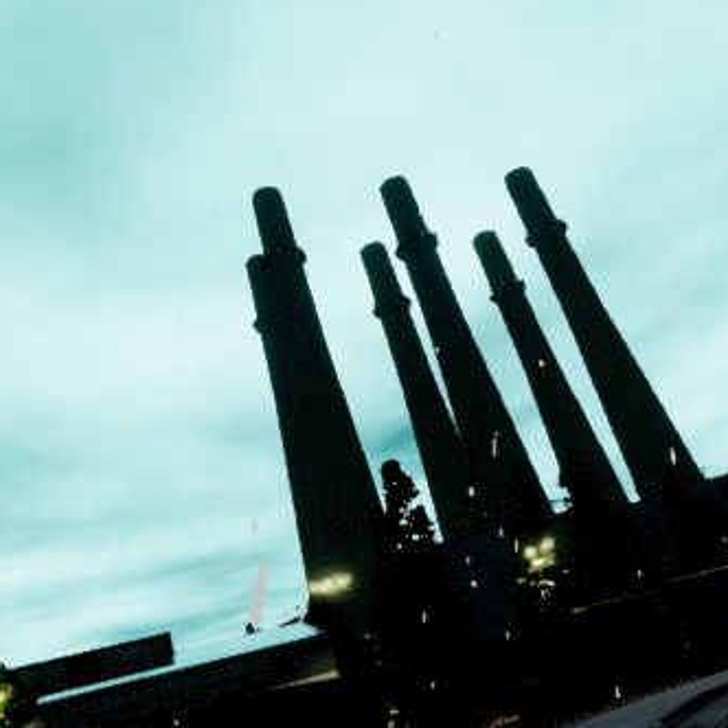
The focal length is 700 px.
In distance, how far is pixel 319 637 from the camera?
145 feet

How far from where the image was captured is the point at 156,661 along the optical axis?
146 ft

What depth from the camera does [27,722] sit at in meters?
35.7

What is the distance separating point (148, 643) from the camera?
44.9 m

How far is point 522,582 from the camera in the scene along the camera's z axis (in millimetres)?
50502

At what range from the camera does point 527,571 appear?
51.5 meters

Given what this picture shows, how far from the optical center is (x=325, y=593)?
201 feet

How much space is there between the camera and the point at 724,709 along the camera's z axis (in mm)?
25384
